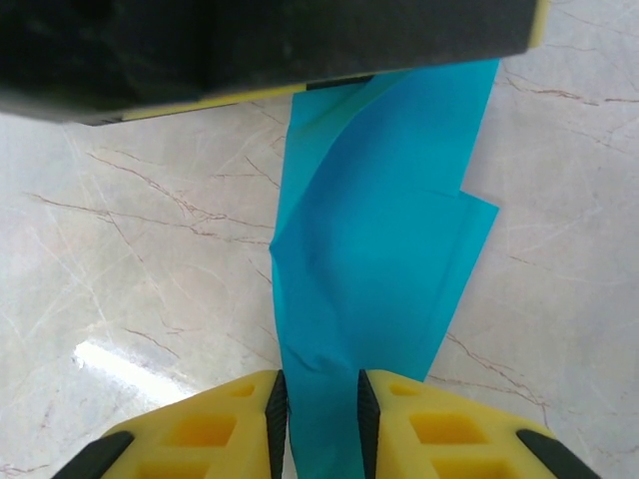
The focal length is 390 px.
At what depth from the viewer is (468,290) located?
0.106m

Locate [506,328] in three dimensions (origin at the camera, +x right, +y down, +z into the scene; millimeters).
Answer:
(51, 24, 105)

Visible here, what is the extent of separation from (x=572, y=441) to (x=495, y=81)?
99 millimetres

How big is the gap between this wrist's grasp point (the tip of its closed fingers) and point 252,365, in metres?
0.026

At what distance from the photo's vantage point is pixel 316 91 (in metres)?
0.112

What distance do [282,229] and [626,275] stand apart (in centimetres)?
9.3

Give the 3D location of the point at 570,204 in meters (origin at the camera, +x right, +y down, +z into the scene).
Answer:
(0.070, -0.010, 0.106)

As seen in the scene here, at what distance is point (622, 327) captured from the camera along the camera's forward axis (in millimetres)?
102

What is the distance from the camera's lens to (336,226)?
0.356 ft

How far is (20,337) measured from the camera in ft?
0.389

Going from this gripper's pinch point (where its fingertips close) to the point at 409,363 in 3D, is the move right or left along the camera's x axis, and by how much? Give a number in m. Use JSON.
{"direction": "right", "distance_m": 0.024}

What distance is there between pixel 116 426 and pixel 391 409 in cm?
4.7

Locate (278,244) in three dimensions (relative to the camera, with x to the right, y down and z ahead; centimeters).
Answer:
(-1.0, 0.1, 11.1)

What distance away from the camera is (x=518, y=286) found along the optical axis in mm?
105

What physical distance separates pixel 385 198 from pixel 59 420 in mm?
115

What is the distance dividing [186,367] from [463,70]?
0.377 feet

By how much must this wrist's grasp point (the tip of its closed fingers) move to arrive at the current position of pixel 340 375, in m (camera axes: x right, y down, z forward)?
(0.005, 0.001, 0.011)

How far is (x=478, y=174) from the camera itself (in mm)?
109

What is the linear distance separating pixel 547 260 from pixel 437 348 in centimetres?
3.8

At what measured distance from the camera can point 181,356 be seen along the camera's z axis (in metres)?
0.113

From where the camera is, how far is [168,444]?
0.202 ft

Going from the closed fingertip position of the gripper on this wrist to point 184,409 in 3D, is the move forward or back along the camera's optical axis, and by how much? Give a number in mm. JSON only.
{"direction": "back", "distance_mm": 22}
